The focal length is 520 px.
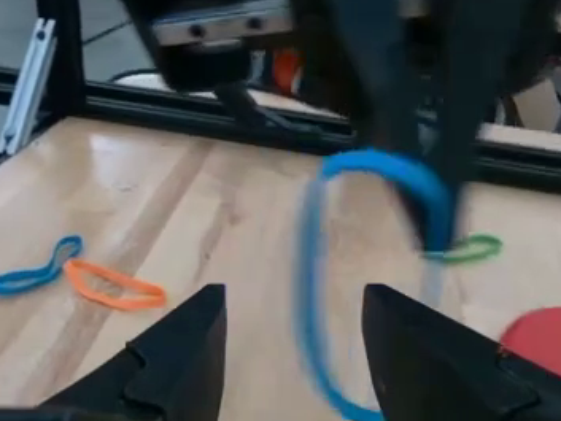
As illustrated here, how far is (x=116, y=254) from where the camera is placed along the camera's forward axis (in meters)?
0.38

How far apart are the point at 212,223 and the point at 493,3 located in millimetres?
323

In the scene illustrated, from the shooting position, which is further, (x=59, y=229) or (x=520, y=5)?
(x=59, y=229)

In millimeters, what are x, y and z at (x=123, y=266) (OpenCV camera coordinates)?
(-115, 41, 367)

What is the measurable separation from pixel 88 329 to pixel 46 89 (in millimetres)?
351

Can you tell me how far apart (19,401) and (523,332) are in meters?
0.29

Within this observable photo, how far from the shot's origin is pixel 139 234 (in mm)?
402

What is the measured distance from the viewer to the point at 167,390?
0.202 feet

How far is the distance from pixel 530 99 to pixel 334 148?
233.1 centimetres

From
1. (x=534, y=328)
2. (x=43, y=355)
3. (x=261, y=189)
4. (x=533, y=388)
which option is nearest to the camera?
(x=533, y=388)

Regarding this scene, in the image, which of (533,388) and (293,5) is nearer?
(533,388)

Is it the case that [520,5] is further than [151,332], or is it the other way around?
[520,5]

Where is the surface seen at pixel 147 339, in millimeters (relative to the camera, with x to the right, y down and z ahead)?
(-20, 19, 76)

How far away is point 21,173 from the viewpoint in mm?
458

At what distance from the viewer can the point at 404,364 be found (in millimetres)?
86

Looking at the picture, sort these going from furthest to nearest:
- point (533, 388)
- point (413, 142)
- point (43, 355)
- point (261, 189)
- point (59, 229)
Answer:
point (261, 189) → point (59, 229) → point (43, 355) → point (413, 142) → point (533, 388)

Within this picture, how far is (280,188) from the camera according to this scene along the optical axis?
1.608 feet

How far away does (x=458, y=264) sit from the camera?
1.380ft

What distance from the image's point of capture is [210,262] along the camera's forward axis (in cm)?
38.3

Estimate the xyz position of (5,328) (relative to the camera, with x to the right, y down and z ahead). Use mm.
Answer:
(-170, 73, 304)

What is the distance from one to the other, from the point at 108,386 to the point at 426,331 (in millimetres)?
49

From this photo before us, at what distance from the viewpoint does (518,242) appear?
0.46 metres

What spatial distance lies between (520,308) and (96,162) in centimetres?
38.8
